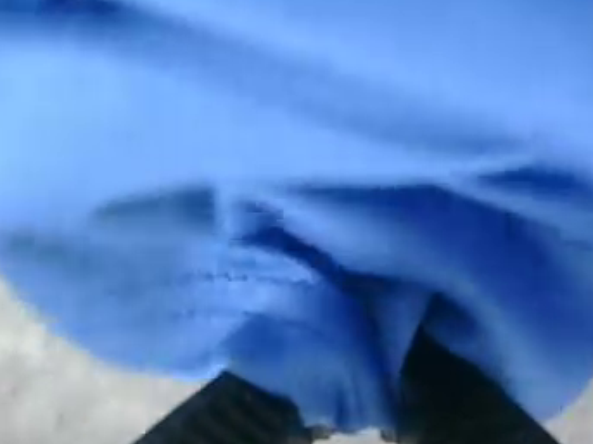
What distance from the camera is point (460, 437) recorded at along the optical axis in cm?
9.9

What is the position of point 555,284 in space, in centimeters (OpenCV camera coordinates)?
(3.6, 0.9, 10.6)

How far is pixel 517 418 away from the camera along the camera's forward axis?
101 millimetres

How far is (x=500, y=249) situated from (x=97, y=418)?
0.294 ft

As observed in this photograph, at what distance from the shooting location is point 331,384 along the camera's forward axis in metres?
0.11

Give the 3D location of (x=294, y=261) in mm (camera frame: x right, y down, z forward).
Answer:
(0, 5, 108)

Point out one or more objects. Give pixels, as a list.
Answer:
- blue shirt [446, 92]

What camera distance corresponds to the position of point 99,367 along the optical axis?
14.8 cm

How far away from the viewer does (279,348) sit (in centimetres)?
11.2

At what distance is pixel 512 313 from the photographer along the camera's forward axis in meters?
0.11

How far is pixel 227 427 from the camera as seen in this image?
104mm

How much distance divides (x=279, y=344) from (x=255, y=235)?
16 mm

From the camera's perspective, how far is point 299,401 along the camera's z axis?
112 mm
